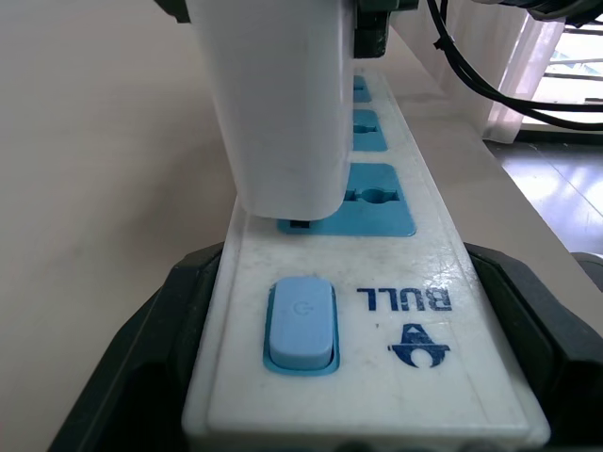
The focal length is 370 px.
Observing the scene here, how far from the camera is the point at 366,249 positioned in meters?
0.082

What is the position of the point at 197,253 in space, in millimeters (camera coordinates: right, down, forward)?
(-24, 6, 84)

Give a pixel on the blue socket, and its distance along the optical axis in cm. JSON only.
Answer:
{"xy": [377, 198], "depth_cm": 10.1}

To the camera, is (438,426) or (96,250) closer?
(438,426)

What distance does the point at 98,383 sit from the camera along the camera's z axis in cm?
5.7

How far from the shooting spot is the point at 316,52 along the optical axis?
6.1 cm

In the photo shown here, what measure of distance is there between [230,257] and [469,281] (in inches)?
1.96

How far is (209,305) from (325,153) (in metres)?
0.038

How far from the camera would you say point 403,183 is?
0.103 metres

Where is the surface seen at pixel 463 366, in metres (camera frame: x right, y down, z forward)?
(0.027, 0.024, 0.062)

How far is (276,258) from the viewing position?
0.260 ft

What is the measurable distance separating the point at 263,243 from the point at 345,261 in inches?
0.72

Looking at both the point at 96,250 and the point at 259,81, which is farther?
the point at 96,250

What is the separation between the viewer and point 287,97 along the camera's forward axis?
0.064 meters

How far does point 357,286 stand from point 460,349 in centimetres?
2.2

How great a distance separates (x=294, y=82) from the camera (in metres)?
0.063

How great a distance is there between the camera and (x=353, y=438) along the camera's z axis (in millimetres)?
57

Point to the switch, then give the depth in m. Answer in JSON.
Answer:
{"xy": [301, 321], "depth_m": 0.065}

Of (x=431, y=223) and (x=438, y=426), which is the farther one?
(x=431, y=223)

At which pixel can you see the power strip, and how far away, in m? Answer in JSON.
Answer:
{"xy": [405, 273], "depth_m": 0.077}
